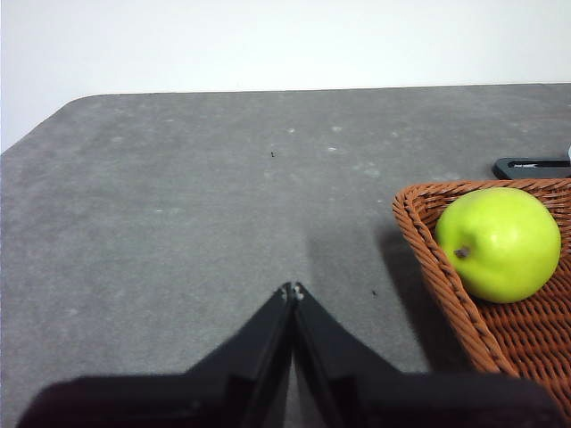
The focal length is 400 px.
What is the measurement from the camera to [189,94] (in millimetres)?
735

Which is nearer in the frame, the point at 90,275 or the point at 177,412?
the point at 177,412

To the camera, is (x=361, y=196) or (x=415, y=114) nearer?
(x=361, y=196)

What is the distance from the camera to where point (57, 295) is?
306 millimetres

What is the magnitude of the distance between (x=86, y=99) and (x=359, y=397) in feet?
2.602

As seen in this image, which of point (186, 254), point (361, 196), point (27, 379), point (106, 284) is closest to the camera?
point (27, 379)

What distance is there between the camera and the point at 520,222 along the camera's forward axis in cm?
24.0

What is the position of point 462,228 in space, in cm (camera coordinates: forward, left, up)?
(24.9, -10.4, -0.9)

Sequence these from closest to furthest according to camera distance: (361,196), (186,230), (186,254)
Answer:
(186,254) → (186,230) → (361,196)

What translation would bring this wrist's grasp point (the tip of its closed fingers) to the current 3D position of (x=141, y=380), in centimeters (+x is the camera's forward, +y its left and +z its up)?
(-7.6, 2.1, 0.4)

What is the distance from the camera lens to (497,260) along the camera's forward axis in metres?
0.236

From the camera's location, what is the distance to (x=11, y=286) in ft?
1.031

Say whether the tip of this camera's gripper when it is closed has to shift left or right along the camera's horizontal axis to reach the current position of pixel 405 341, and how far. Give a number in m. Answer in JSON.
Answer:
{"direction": "right", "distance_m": 0.074}

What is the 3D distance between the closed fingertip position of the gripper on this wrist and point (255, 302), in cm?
17.1

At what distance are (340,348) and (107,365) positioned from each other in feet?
0.716

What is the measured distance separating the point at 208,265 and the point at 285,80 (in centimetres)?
50.2

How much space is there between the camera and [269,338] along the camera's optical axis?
0.093 m

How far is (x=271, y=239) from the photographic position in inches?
14.29

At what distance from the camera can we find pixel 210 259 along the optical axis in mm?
341

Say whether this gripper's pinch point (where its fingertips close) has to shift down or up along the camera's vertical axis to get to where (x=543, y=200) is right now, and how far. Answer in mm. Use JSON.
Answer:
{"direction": "up", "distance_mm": 38}

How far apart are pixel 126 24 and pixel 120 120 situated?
181 mm

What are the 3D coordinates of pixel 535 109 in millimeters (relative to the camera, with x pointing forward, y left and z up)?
(650, -388, 168)

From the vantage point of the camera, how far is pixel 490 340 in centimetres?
19.0

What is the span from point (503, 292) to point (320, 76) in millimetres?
586

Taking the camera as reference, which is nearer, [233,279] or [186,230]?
[233,279]

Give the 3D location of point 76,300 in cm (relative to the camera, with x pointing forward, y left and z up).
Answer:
(30.2, 16.0, -6.4)

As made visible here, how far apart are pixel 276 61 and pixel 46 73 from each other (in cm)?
39.9
